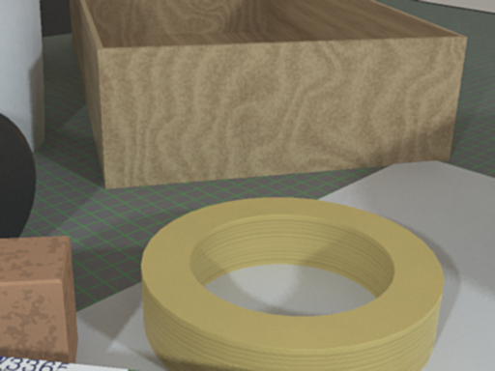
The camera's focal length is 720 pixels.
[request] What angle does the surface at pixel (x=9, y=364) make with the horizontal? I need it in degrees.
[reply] 0°
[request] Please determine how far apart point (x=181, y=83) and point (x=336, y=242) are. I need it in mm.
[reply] 126mm
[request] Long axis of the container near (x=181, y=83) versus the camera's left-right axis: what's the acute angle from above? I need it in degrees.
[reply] 75°
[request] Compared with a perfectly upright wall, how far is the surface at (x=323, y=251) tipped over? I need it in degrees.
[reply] 0°
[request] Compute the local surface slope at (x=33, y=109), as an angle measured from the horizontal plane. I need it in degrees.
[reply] 86°
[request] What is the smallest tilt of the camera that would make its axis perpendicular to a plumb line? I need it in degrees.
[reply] 23°
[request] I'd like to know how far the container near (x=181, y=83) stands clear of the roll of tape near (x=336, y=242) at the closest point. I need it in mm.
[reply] 80mm
